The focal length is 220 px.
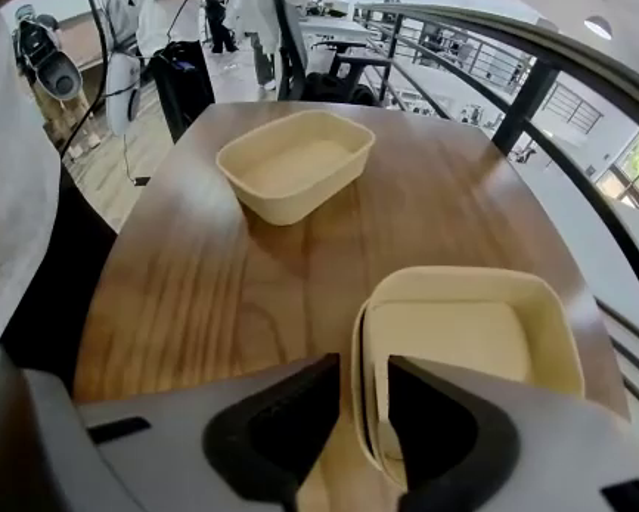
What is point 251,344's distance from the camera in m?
0.168

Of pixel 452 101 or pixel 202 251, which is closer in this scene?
pixel 202 251

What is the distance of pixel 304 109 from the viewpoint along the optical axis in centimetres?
38.2

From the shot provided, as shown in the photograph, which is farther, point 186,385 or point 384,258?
point 384,258

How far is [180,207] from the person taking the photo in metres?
0.244

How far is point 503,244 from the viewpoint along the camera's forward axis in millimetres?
219

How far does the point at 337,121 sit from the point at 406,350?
0.933ft

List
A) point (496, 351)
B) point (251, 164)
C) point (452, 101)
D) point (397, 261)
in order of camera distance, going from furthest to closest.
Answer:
point (452, 101) > point (251, 164) > point (397, 261) > point (496, 351)

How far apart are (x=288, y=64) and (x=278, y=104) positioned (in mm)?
882

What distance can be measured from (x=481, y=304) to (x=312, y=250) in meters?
0.157

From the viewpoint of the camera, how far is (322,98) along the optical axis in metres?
1.008

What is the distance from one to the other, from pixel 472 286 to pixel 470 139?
40.1cm

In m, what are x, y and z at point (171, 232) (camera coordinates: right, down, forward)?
(-0.158, -0.024, 0.225)

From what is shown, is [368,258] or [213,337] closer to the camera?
[213,337]

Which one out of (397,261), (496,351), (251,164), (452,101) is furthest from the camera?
(452,101)

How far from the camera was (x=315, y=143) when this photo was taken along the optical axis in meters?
0.300

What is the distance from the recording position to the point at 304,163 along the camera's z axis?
0.912 feet

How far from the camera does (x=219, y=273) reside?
200mm

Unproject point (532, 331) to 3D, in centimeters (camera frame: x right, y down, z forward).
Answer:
(17.0, 6.5, 12.7)

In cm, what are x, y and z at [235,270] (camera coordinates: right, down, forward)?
(-7.6, 1.3, 20.1)

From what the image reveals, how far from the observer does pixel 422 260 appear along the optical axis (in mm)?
208

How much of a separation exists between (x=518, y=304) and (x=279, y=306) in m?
0.201

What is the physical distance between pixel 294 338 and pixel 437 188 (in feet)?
0.846
